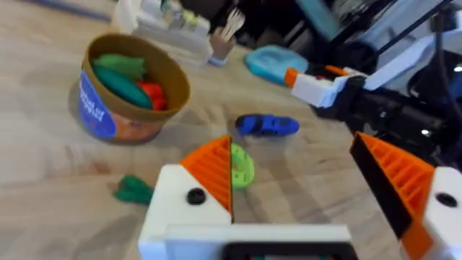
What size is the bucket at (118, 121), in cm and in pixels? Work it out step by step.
True span ≈ 13.4 cm
Edges: (80, 80), (187, 100)
Span in the image = √((187 − 80)² + (100 − 80)²) = 109 px
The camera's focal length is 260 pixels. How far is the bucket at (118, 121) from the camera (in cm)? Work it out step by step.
Distance from the camera = focal length × true span ÷ span in the image = 260 × 13.4 ÷ 109 = 32.0 cm
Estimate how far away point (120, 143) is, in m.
0.376
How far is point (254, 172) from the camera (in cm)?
52.7
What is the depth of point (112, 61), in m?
0.345
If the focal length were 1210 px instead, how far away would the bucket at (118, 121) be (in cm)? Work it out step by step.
Distance from the camera = focal length × true span ÷ span in the image = 1210 × 13.4 ÷ 109 = 148.8 cm
